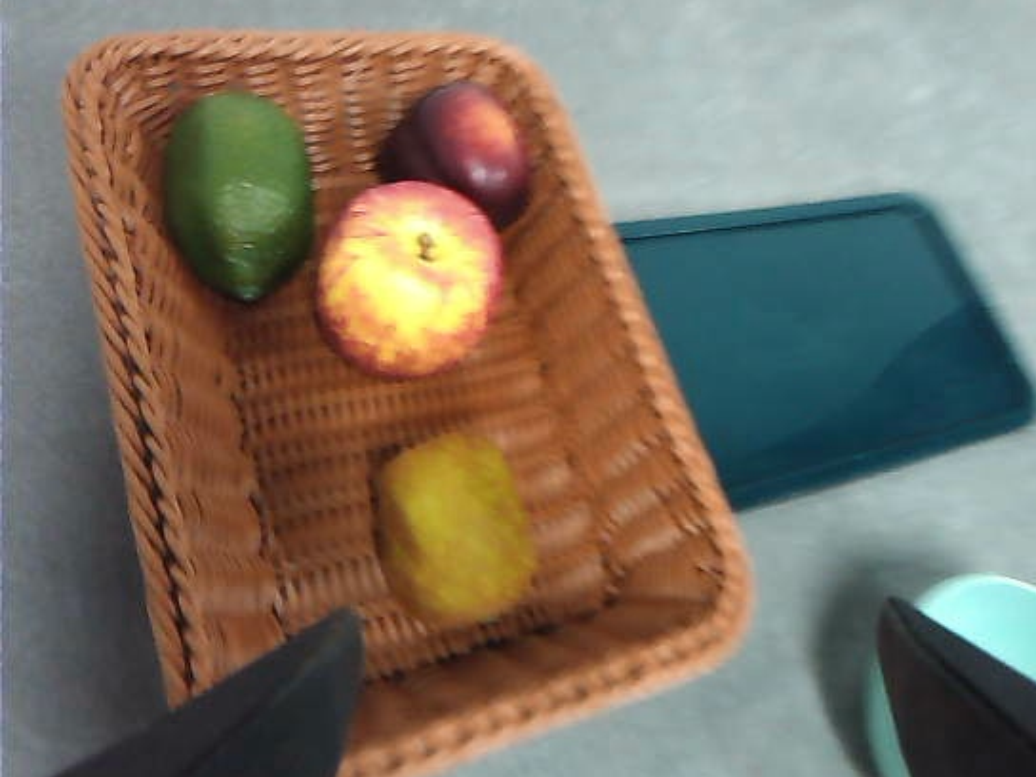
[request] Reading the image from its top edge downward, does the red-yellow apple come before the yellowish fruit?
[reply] Yes.
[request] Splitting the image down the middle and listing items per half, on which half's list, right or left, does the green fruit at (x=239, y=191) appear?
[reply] Left.
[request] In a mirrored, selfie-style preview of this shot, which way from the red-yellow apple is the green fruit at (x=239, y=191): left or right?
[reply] Right.
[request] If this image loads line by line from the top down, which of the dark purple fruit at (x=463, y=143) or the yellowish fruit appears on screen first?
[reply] The dark purple fruit.
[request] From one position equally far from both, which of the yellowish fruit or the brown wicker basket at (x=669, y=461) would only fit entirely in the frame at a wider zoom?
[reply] The brown wicker basket.
